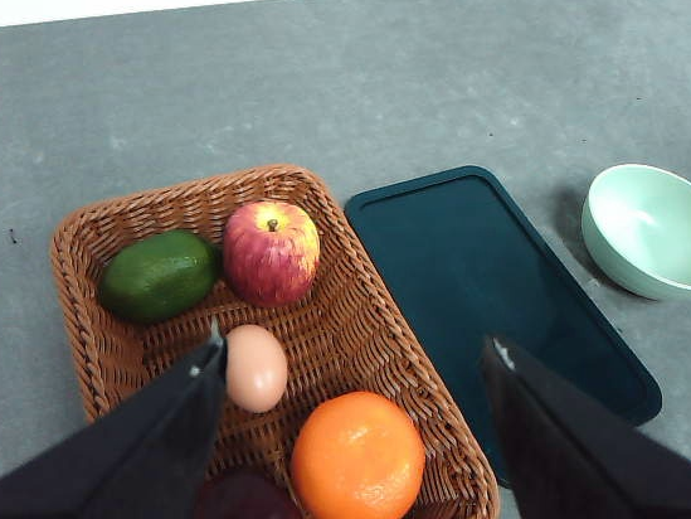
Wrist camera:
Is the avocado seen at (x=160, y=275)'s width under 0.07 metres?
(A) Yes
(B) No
(A) Yes
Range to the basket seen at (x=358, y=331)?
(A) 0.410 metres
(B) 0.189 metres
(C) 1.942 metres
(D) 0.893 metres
(A) 0.410 metres
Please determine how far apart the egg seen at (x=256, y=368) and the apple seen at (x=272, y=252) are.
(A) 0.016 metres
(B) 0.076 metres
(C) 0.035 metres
(B) 0.076 metres
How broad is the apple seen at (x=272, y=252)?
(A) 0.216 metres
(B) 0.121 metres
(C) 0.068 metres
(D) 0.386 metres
(C) 0.068 metres
